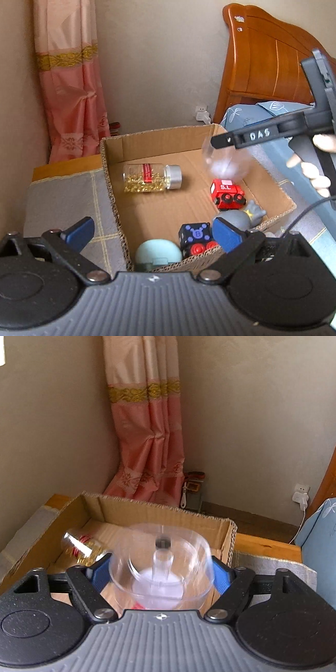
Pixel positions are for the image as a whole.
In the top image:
Compute the norm of the vector from the grey checked cloth at x=65, y=207 to the pink curtain at x=73, y=103. about 471 mm
Compute the norm of the vector from the black block car at x=194, y=234 to the wooden headboard at x=272, y=65. about 1172 mm
Compute the norm of the vector from the red toy train at x=227, y=194 to the surface at x=129, y=149. about 195 mm
Compute the norm of the vector from the surface at x=128, y=105 to the surface at x=252, y=80. about 721 mm
